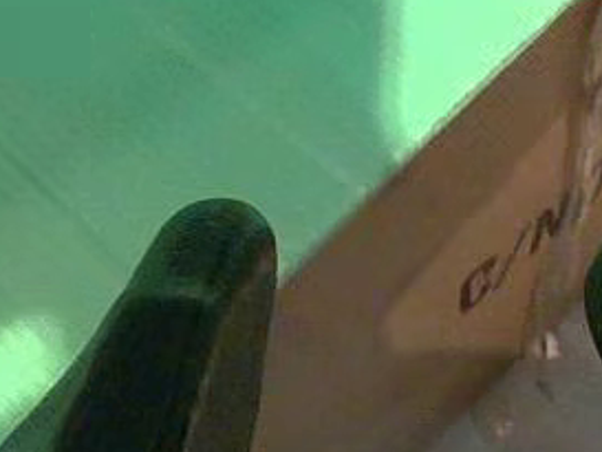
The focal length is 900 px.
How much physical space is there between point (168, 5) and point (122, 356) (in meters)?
0.14

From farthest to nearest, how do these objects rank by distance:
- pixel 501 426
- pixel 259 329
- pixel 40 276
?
pixel 501 426
pixel 40 276
pixel 259 329

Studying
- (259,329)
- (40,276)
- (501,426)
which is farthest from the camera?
(501,426)

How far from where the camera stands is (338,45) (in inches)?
7.45

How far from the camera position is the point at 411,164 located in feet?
0.63

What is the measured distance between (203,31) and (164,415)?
13.9cm

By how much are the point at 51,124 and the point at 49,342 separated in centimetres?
4.7

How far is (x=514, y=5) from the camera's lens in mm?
193

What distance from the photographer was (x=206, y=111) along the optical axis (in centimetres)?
18.5

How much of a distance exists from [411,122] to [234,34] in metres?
0.04

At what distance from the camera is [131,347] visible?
0.242 ft

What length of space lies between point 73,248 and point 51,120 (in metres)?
0.03

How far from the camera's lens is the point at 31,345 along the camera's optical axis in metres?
0.17

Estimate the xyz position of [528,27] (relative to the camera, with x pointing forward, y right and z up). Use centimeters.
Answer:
(19.2, 5.0, 4.4)

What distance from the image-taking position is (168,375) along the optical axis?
7.0 centimetres

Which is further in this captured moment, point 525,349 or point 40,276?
point 525,349

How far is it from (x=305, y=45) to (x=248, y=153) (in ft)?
0.09

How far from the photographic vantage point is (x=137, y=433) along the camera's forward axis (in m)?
0.07

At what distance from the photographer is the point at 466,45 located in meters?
0.19

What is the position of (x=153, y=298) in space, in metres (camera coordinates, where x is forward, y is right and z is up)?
(0.081, -0.013, -0.006)

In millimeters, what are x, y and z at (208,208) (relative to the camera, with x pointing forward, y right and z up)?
(102, -10, 2)
